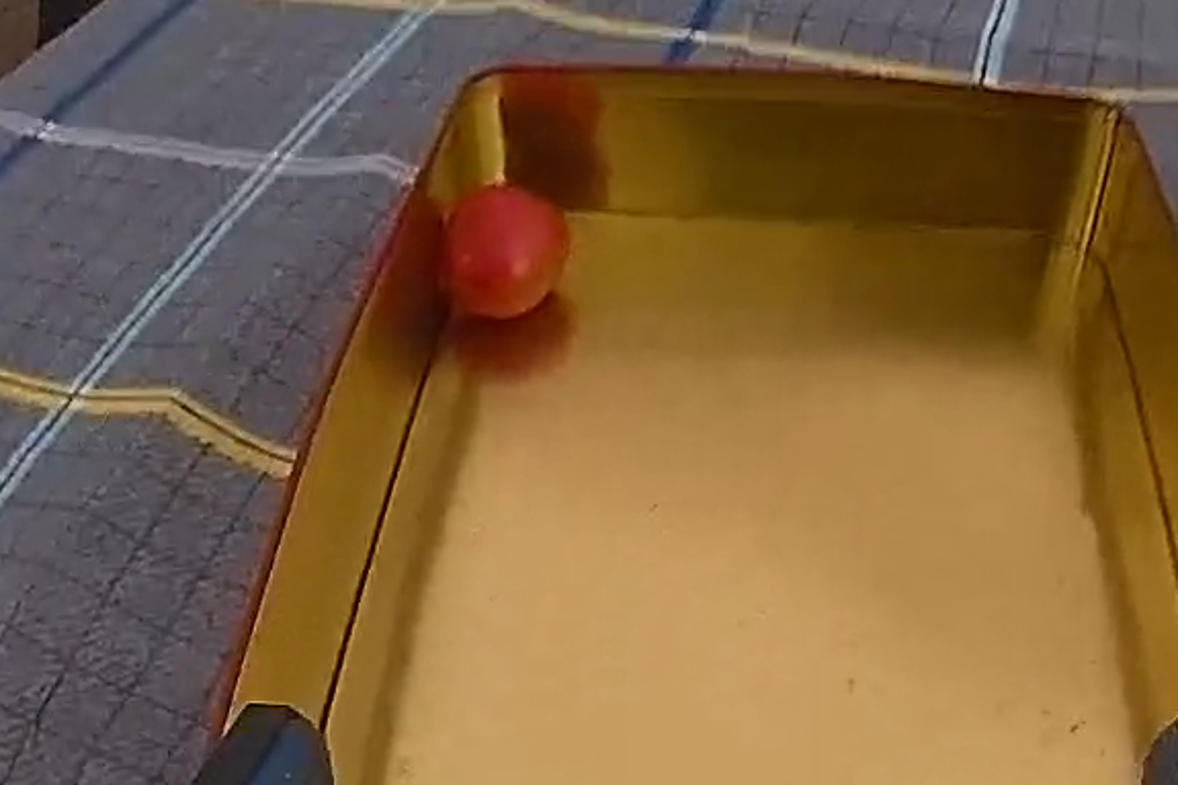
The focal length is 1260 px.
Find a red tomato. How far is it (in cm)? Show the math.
Pixel: (502, 249)
Edges: (503, 183), (503, 318)
Size in pixels = 318 - 183 = 135 px
Physical size ~ 3.4 cm
Depth = focal length * physical size / size in pixels = 1260 * 3.4 / 135 = 31.7 cm
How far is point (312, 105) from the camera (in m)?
0.40
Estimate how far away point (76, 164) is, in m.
0.38
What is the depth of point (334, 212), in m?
0.35
